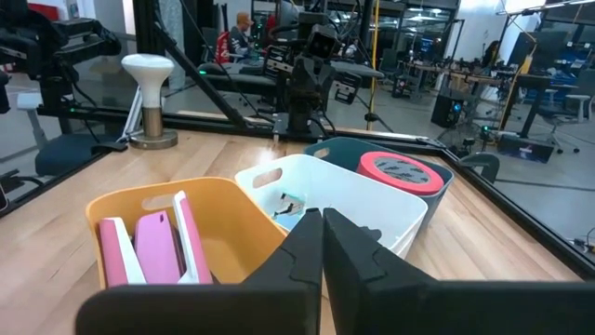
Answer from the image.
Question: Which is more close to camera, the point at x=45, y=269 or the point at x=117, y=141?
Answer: The point at x=45, y=269

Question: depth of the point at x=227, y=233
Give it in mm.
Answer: 331 millimeters

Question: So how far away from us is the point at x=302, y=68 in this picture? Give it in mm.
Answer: 524 millimeters

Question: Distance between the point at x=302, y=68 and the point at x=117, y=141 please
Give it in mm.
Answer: 397 millimeters

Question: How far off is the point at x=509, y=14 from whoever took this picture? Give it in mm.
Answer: 4529 millimeters

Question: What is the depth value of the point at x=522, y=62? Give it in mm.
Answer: 3801 millimeters

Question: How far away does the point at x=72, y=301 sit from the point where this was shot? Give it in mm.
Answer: 266 millimeters

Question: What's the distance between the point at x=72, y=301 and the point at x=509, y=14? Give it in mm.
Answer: 6036 millimeters

